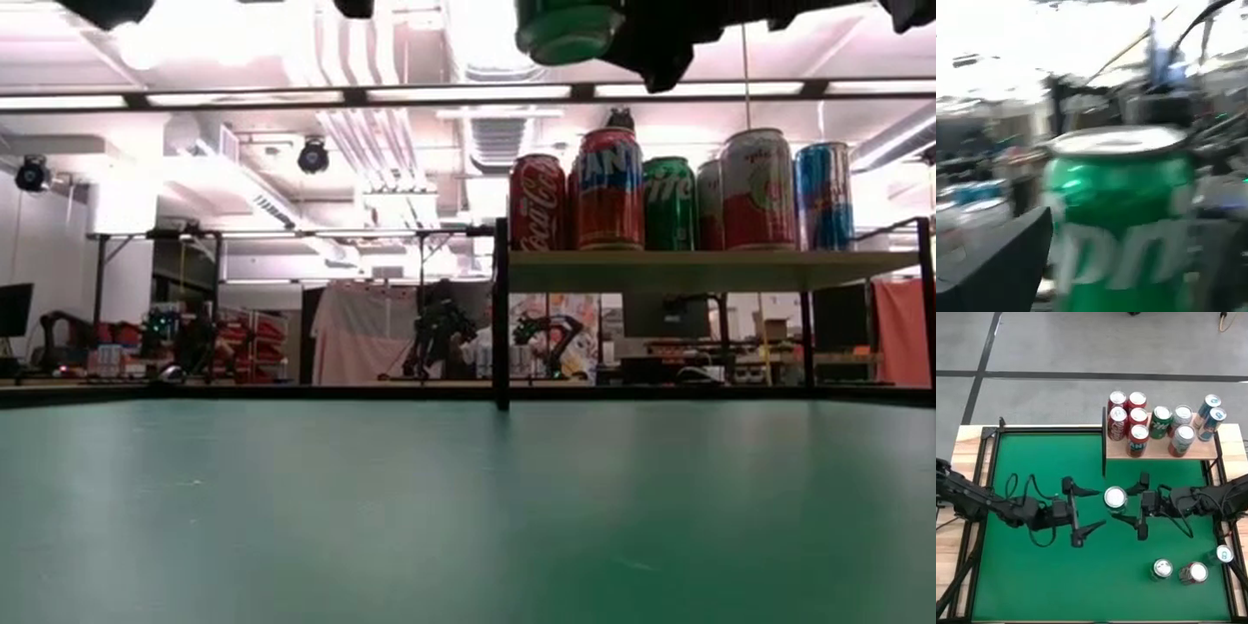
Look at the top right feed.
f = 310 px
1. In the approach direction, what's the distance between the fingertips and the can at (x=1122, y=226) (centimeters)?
Approximately 1.3 centimeters.
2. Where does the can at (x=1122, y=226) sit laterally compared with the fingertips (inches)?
0.5 inches to the left.
